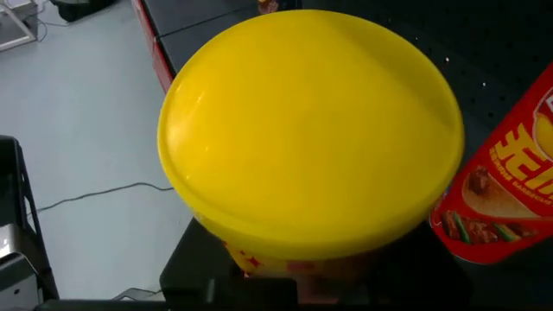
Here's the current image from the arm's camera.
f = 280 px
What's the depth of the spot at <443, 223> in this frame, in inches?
Around 9.3 in
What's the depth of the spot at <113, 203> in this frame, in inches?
Around 53.2 in
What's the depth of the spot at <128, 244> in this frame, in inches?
Around 48.6 in
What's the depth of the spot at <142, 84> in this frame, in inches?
Around 69.3 in
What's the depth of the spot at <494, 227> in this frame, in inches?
Around 7.4 in
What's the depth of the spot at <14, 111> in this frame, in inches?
Around 71.2 in
